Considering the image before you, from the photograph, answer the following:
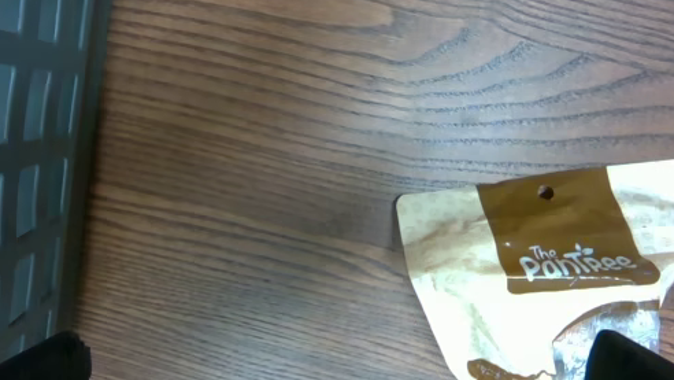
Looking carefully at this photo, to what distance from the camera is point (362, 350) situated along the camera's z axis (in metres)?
0.255

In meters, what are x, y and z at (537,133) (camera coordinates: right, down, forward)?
(0.105, -0.029, 0.235)

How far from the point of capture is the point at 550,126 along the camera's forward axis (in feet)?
0.769

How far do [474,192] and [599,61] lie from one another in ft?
0.297

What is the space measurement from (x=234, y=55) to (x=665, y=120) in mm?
225

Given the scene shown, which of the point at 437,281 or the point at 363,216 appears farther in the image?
the point at 363,216

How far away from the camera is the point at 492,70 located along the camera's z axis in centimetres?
23.0

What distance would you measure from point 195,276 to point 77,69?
121mm

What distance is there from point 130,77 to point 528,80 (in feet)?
0.676

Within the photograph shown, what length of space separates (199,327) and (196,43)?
0.515 feet

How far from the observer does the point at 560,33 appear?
0.745ft

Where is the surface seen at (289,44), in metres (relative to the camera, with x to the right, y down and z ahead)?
(-0.024, -0.074, 0.229)

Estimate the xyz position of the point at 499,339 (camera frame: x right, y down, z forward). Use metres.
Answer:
(0.080, 0.074, 0.219)

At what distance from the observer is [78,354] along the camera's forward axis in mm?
87

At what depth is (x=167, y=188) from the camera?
241 millimetres

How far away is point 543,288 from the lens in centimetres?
20.9

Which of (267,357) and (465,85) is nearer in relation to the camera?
(465,85)

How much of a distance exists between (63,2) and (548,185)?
0.236 metres

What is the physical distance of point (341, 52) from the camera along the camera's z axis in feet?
0.752

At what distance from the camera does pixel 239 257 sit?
0.247m

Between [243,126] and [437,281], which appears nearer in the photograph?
[437,281]
